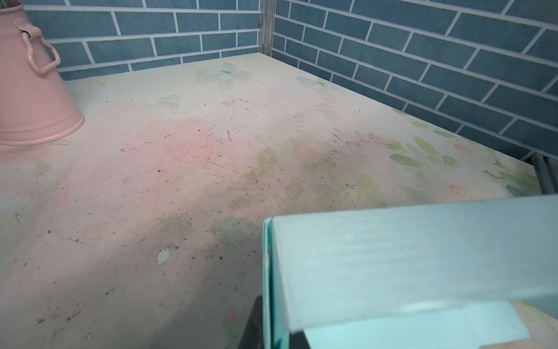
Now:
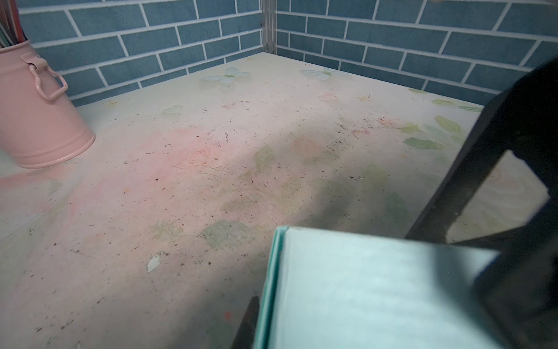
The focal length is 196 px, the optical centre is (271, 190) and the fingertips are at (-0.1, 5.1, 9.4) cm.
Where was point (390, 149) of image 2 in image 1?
[379, 162]
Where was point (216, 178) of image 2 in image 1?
[221, 175]
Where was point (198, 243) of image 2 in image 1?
[208, 238]
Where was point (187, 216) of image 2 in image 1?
[194, 210]
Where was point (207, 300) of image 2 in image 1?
[222, 293]
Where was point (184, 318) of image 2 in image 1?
[200, 310]
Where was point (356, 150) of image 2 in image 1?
[350, 160]
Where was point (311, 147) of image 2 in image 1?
[310, 154]
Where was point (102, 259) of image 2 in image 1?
[107, 250]
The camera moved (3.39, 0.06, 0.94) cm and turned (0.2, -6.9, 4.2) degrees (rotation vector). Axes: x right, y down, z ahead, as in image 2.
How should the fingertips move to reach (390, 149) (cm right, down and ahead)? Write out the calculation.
In image 1: (379, 162)
Lens distortion: small
Without the rotation = (379, 162) rotated by (-0.2, 6.9, -4.2) degrees = (409, 151)
Parallax in x = 409 - 390 = 19 px
Pixels from centre = 409 - 271 = 138 px
Depth = (focal length · move right - pixels from centre · move ahead) / parallax = (196 · 3.39 - 138 · 0.94) / 19 = (664.44 - 129.72) / 19 = 534.72 / 19 = 28.1 cm
Right of the camera ≈ 17.2 cm
Down from the camera ≈ -5.5 cm
From the fingertips = (right, down, depth) - fingertips = (17.2, -5.5, 28.1) - (-0.1, 5.1, 9.4) = (17.3, -10.6, 18.7) cm
Between the fingers? no
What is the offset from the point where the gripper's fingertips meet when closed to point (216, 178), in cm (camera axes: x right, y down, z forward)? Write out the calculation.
In image 1: (221, 175)
Lens distortion: small
Without the rotation = (221, 175) rotated by (-0.2, 6.9, -4.2) degrees = (245, 179)
Parallax in x = 245 - 216 = 29 px
Pixels from centre = 245 - 271 = -26 px
Depth = (focal length · move right - pixels from centre · move ahead) / parallax = (196 · 3.39 - (-26) · 0.94) / 29 = (664.44 - (-24.44)) / 29 = 688.88 / 29 = 23.8 cm
Right of the camera = (x - centre x) · depth / focal length = (216 - 271) · 23.8 / 196 = -6.7 cm
Down from the camera = (y - centre y) · depth / focal length = (178 - 190) · 23.8 / 196 = -1.5 cm
From the fingertips = (right, down, depth) - fingertips = (-6.7, -1.5, 23.8) - (-0.1, 5.1, 9.4) = (-6.6, -6.6, 14.4) cm
Between the fingers? no
